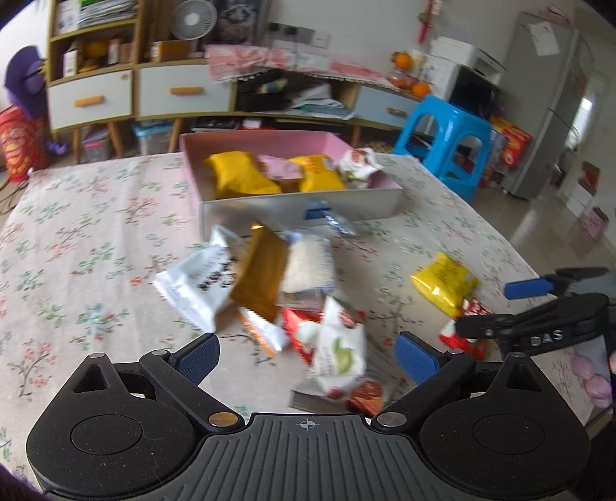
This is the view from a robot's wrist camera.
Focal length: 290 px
Q1. Tell me how far into the scene the brown packet seen at x=261, y=278 sits, measured from the camera. (in centimetres) Return JSON.
A1. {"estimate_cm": 22}

Q2. From the camera, how far is the white packet seen at x=200, y=281 (centimetres)? Return JSON.
A2. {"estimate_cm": 21}

Q3. Could you estimate how far the blue stool seen at x=446, y=139 is from the camera (centimetres)? Return JSON.
A3. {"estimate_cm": 99}

Q4. Need depth of the white-green packet seen at x=339, y=347 from the camera. (in centimetres) Return JSON.
A4. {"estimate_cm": 16}

